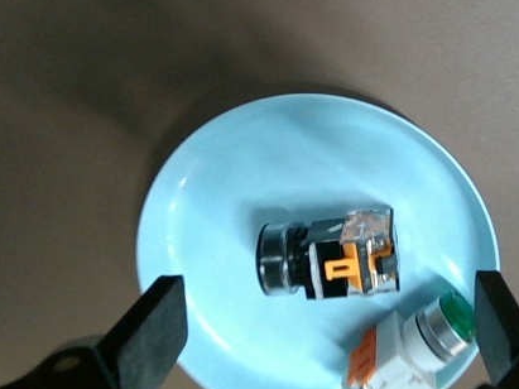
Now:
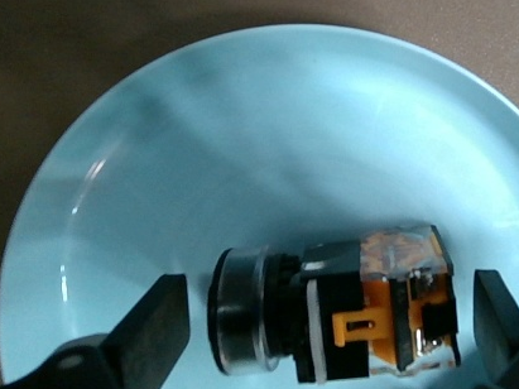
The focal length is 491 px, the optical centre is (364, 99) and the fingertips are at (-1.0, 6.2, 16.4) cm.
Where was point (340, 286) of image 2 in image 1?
[329, 247]
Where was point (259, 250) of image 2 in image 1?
[284, 225]
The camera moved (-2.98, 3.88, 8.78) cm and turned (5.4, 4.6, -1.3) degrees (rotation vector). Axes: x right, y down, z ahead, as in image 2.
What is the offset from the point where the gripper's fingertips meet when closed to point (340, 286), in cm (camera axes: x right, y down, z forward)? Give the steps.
Match in image 1: (329, 247)
Lens distortion: small
Without the rotation = (329, 247) rotated by (-5.4, -4.6, 1.3) degrees = (283, 299)
Disparity in x = 283 - 340 = -57 px
Pixels from centre = 283 - 364 = -81 px
Depth = (focal length * move right - pixels from centre * move ahead) / disparity = (491 * (-2.98) - (-81) * 8.78) / (-57) = (-1463.18 - (-711.18)) / (-57) = -752 / (-57) = 13.2 cm
Right of the camera = (x - centre x) * depth / focal length = (340 - 364) * 13.2 / 491 = -0.6 cm
Down from the camera = (y - centre y) * depth / focal length = (286 - 99) * 13.2 / 491 = 5.0 cm
Offset = (right, down, depth) - fingertips = (-0.6, 5.0, 13.2) - (-1.0, 6.2, 16.4) = (0.4, -1.2, -3.2) cm
Would closing now pinch that exact spot? maybe
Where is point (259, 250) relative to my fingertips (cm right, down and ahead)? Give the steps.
Match in image 1: (284, 225)
Lens distortion: small
Without the rotation = (284, 225) rotated by (-5.4, -4.6, 1.3) degrees = (236, 276)
Disparity in y = 276 - 250 = 26 px
Pixels from centre = 276 - 99 = 177 px
Depth = (focal length * move down - pixels from centre * move ahead) / disparity = (491 * 3.88 - 177 * 8.78) / 26 = (1905.08 - 1554.06) / 26 = 351.02 / 26 = 13.5 cm
Right of the camera = (x - centre x) * depth / focal length = (259 - 364) * 13.5 / 491 = -2.9 cm
Down from the camera = (y - centre y) * depth / focal length = (250 - 99) * 13.5 / 491 = 4.2 cm
Offset = (right, down, depth) - fingertips = (-2.9, 4.2, 13.5) - (-1.0, 6.2, 16.4) = (-1.9, -2.0, -2.9) cm
Would closing now pinch that exact spot? no
